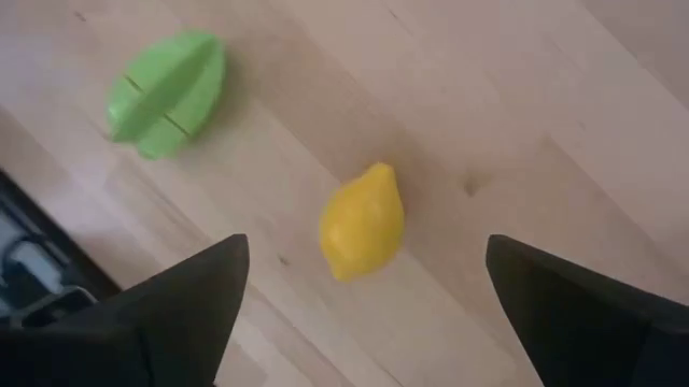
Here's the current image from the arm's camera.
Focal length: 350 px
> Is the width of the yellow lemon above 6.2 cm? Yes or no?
No
